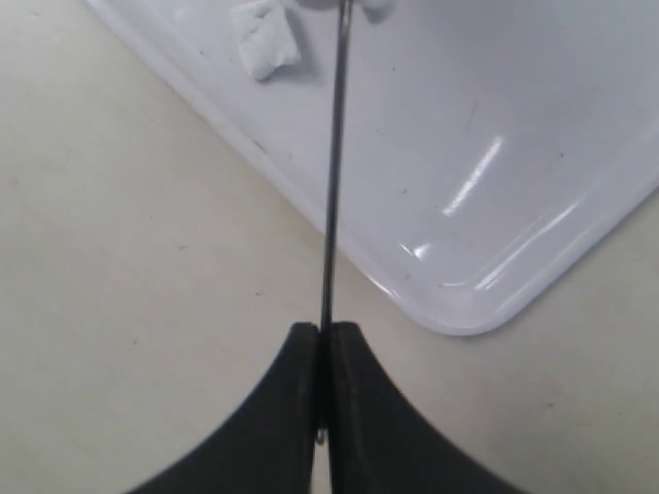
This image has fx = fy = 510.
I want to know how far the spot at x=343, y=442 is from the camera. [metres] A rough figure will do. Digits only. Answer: 0.08
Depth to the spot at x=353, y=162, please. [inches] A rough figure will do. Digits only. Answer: 8
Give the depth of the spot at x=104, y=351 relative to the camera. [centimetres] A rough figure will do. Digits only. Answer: 23
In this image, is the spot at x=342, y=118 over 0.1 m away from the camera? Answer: Yes
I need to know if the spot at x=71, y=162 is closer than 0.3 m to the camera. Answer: Yes
